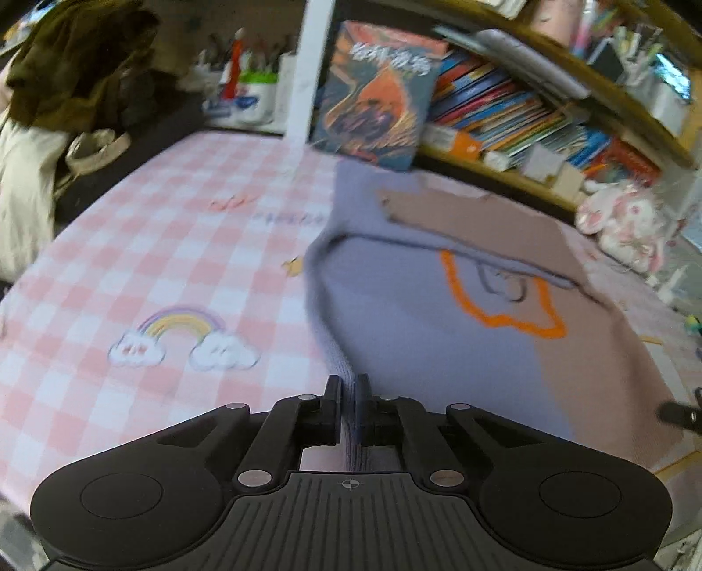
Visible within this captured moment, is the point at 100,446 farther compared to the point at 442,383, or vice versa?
the point at 442,383

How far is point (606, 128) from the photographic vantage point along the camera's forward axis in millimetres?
521

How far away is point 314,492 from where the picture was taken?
55 millimetres

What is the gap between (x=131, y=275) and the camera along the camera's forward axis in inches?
8.84

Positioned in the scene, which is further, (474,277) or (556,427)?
(474,277)

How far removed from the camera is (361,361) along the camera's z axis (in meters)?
0.204

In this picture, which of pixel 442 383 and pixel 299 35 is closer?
pixel 442 383

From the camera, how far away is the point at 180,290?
0.228 metres

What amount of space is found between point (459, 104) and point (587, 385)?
0.528 meters

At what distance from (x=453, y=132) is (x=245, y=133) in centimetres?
38.9

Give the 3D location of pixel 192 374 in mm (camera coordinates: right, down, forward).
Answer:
(-99, 44, 183)

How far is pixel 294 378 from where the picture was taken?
0.654ft

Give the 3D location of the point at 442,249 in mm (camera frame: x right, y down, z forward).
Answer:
(93, -55, 326)

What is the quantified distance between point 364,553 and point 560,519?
3.6 cm

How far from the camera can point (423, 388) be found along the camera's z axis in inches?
7.85

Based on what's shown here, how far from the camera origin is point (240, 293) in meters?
0.239

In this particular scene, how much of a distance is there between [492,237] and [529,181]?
0.322m

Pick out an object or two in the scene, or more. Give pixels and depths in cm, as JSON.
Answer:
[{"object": "dark orange cover", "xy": [377, 94], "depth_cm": 42.8}, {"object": "two-tone knitted sweater", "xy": [421, 334], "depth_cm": 23.1}, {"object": "pink-and-white checked tablecloth", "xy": [176, 246], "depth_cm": 26.1}]
